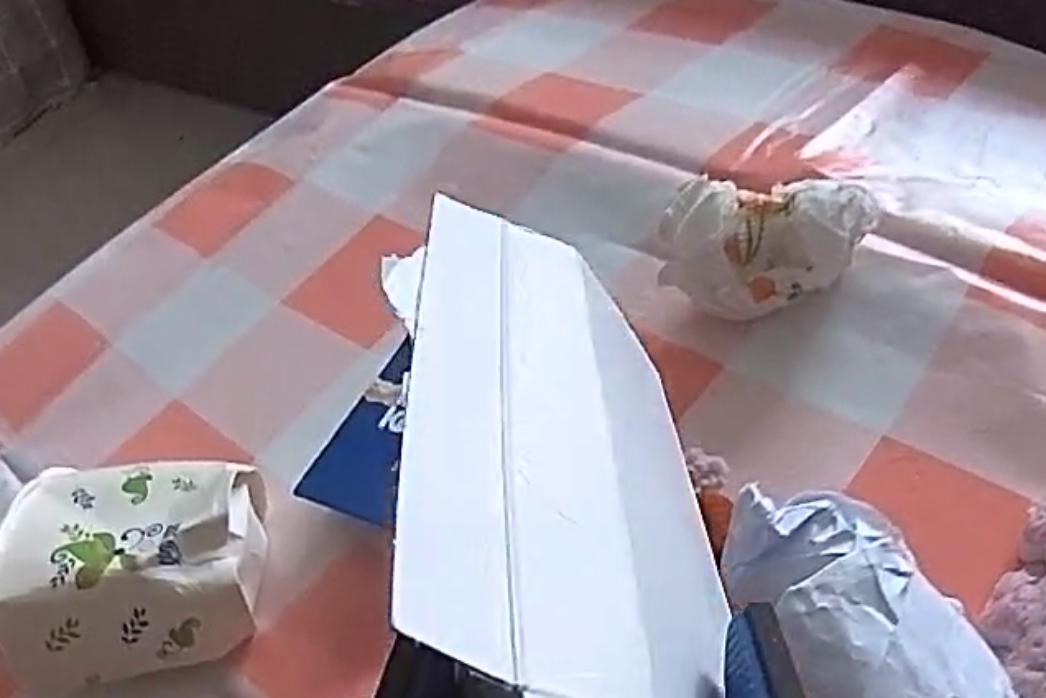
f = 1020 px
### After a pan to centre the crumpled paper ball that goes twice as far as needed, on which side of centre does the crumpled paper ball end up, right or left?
left

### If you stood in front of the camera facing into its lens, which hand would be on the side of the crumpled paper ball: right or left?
left

